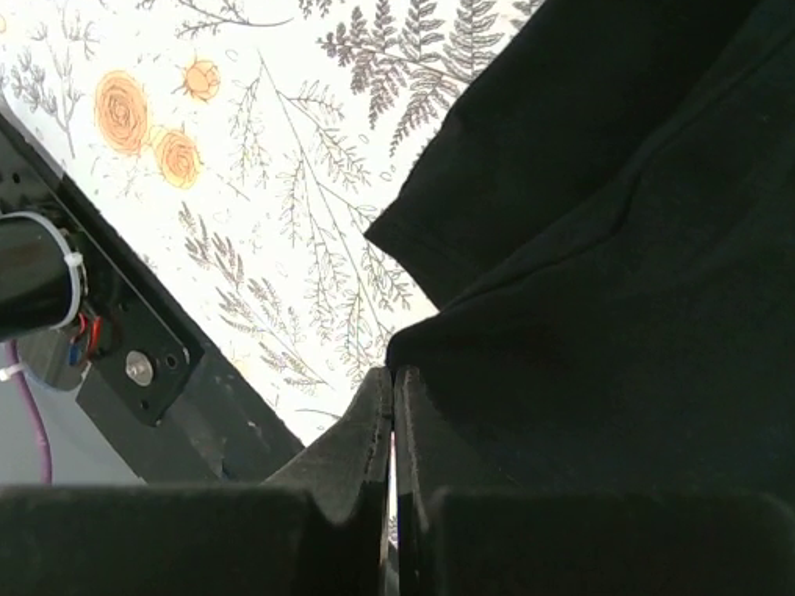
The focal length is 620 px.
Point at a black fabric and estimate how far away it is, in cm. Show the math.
Position in the image: (648, 7)
Edges: (526, 26), (648, 131)
Size in pixels = √((648 − 526)² + (131 − 26)²) = 161 px
Physical size ≈ 5.2 cm
Depth = focal length × physical size / size in pixels = 620 × 5.2 / 161 = 20.0 cm
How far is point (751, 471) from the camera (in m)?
0.205
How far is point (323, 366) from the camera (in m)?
0.276
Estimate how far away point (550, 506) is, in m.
0.034
